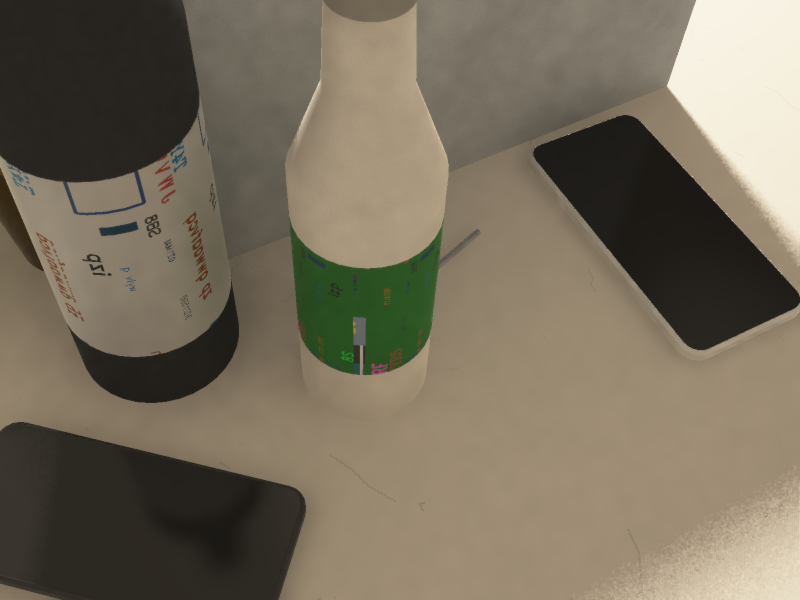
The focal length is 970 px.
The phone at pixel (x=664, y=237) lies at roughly 512 millimeters from the camera.
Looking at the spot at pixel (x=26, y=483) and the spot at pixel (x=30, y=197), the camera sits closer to the spot at pixel (x=30, y=197).
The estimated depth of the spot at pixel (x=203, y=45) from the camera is 393 millimeters.
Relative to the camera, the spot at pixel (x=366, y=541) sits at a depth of 416 millimeters.
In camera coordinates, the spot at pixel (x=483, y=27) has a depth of 470 millimeters.
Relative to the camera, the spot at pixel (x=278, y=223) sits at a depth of 502 millimeters.
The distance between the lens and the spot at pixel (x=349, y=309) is 380 millimeters.
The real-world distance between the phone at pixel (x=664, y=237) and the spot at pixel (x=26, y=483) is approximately 333 millimeters.
